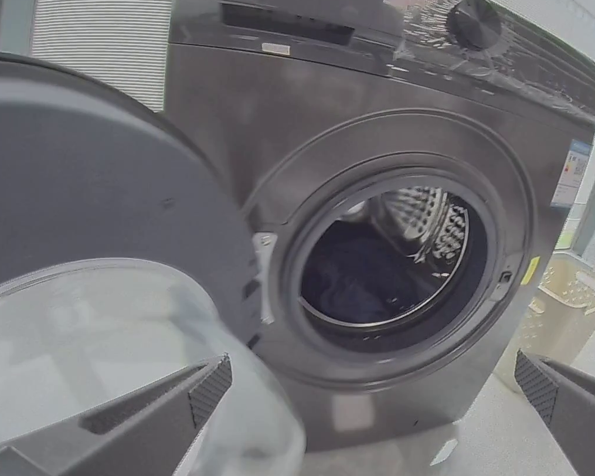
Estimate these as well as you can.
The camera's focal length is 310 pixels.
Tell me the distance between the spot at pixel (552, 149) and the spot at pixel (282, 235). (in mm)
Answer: About 382 millimeters apart.
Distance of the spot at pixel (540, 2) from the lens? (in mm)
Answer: 747 millimeters, roughly.
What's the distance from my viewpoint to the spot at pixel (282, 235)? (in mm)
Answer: Maybe 342 millimeters.
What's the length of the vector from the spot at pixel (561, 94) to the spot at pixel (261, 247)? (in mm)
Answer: Close to 424 millimeters.
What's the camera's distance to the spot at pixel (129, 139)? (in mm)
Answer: Around 133 millimeters.
